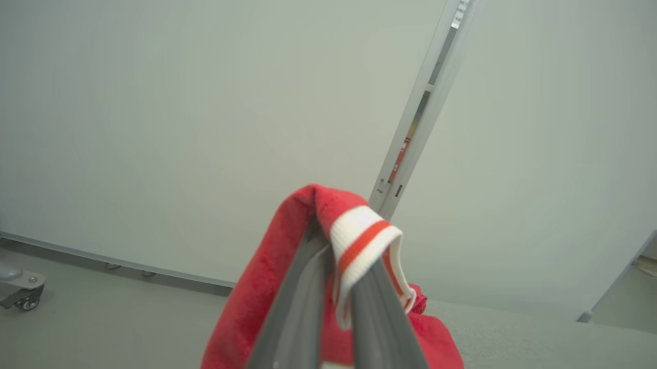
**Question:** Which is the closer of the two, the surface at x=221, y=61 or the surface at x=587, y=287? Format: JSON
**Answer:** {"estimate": "surface at x=221, y=61"}

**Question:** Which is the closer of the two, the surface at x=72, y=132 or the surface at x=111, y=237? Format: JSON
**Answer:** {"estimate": "surface at x=72, y=132"}

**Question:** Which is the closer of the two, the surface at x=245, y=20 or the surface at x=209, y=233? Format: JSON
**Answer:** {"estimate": "surface at x=245, y=20"}

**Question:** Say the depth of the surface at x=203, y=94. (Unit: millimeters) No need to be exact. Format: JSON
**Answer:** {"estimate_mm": 553}

